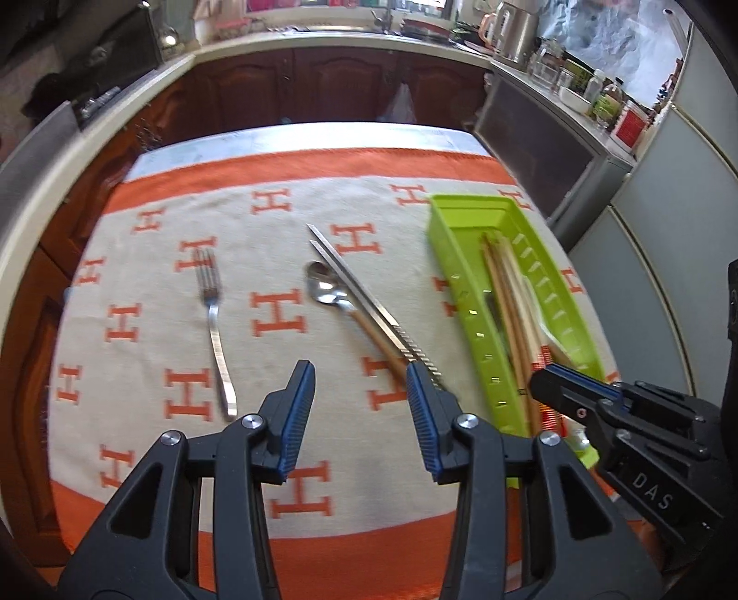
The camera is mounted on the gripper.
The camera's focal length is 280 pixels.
Estimate how far from the lens point <455, 307> is. Give it in inches. Digits only. -> 10.4
Tell me the distance from the viewpoint to point <427, 76>. Give it in inches. Digits only. -> 31.9
Camera distance of point <457, 319>? Give it in inches. Digits only. -> 10.2
Estimate, in the real 3D scene, the distance from point <483, 388> to point <441, 451>. Give it in inches. Digits only. -> 7.1
